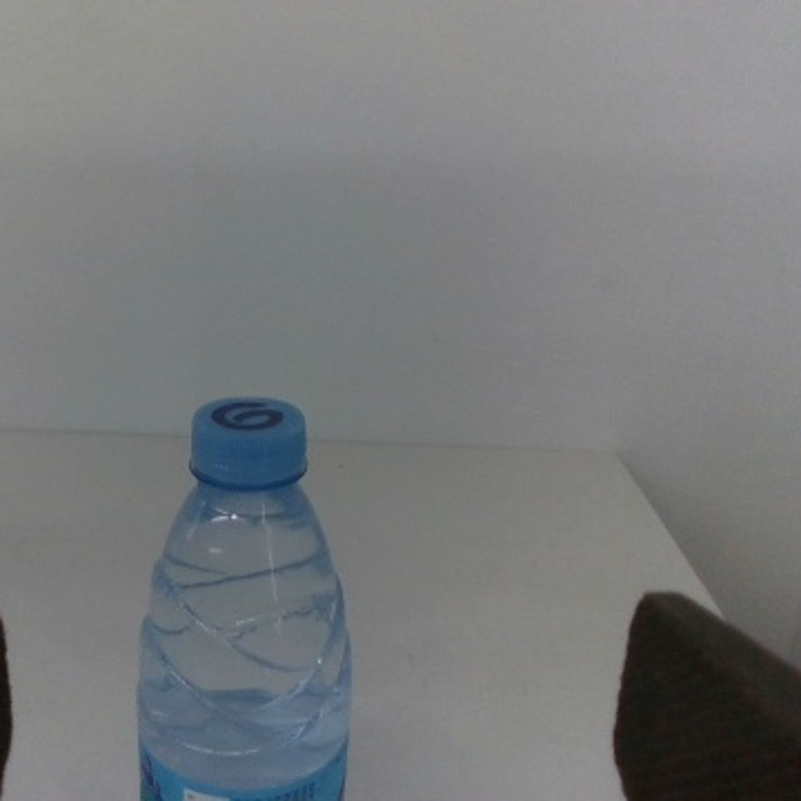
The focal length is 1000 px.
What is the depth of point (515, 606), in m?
0.487
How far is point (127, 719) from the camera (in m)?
0.395
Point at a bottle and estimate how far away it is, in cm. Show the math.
Pixel: (245, 646)
Endpoints: (152, 599), (341, 599)
Span in the image = 341 - 152 = 189 px
Actual span ≈ 5.3 cm
Distance = focal length × actual span / span in the image = 1000 × 5.3 / 189 = 28.0 cm
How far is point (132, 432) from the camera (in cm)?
66.6
